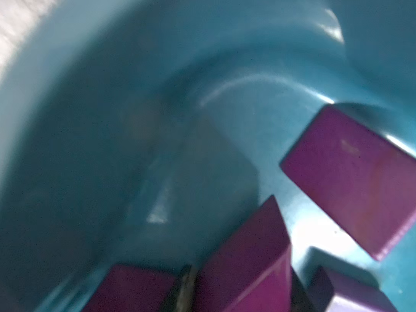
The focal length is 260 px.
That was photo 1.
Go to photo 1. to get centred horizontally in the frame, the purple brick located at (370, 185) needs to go left.
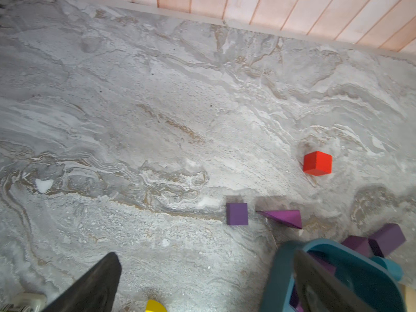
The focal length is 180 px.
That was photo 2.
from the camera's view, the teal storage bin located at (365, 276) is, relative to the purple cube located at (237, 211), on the right.
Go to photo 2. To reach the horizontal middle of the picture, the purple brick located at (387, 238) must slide left.
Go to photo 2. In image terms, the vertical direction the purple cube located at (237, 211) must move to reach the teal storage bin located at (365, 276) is down.
